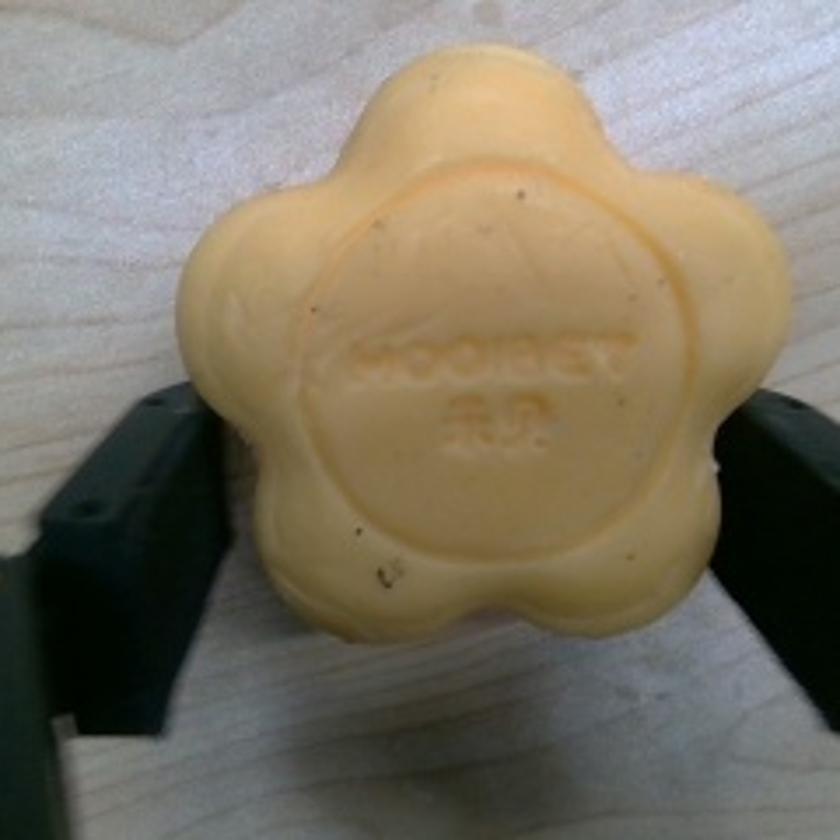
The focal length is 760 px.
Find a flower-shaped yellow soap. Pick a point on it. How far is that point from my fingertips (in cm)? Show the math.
Where the fingertips would meet: at (453, 433), depth: about 11.2 cm
Flower-shaped yellow soap: at (484, 316), depth: about 6.5 cm
Ahead = object depth - fingertip depth = 6.5 - 11.2 = -4.7 cm
Right of the fingertips: about -0.1 cm
Down from the fingertips: about -1.1 cm
Total distance = sqrt(ahead^2 + right^2 + down^2) = sqrt((-4.7)^2 + (-0.1)^2 + (-1.1)^2) = 4.8 cm
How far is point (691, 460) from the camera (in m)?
0.069
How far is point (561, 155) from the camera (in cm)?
6.6
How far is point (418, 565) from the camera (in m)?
0.078
